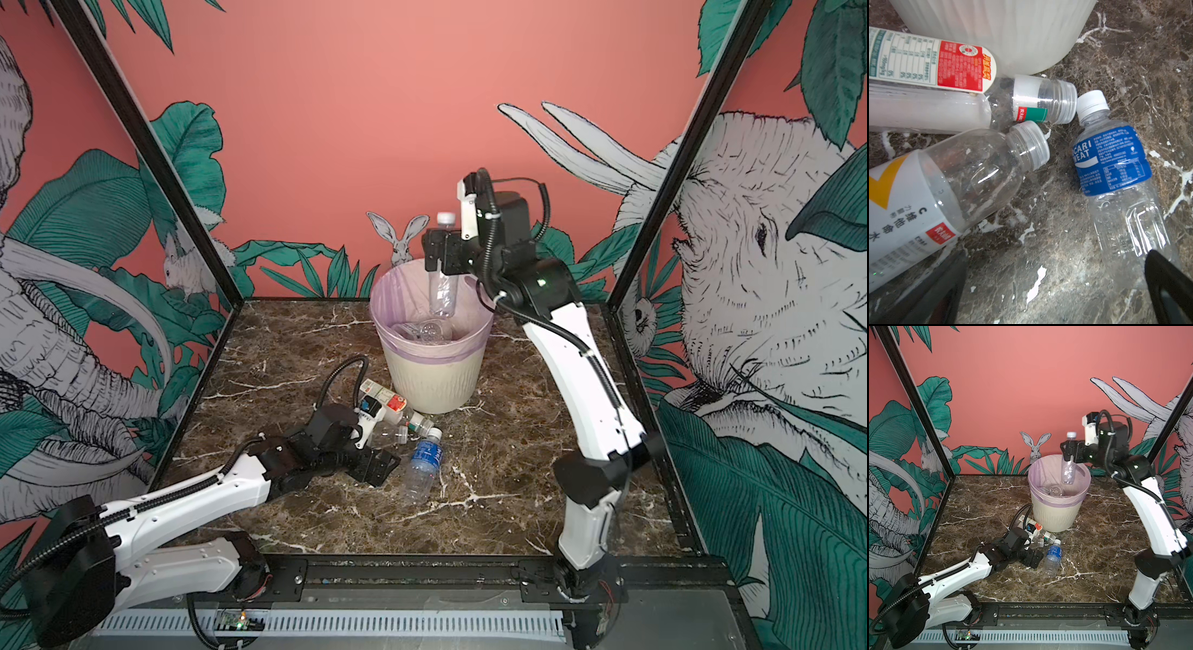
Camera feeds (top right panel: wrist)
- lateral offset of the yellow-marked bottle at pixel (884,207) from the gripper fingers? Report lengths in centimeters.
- left by 9.2 centimeters
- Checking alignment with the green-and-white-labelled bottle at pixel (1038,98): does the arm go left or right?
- left
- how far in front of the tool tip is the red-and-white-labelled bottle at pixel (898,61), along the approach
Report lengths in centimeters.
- approx. 7.0 centimeters
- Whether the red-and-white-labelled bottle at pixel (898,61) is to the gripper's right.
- no
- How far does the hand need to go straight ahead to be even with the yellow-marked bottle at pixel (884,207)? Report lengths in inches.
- approx. 0.7 inches
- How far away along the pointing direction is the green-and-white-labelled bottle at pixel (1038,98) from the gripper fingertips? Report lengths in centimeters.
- approx. 10.8 centimeters
